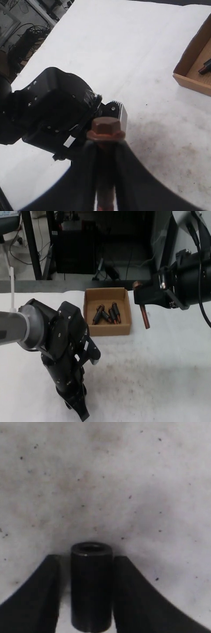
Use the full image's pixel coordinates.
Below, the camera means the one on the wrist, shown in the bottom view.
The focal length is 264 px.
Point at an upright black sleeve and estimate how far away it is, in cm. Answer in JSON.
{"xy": [91, 597], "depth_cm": 10.5}
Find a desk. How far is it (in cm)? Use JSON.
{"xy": [81, 446], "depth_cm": 11.1}
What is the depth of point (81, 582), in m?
0.105
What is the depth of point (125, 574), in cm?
9.6
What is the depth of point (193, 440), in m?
0.113
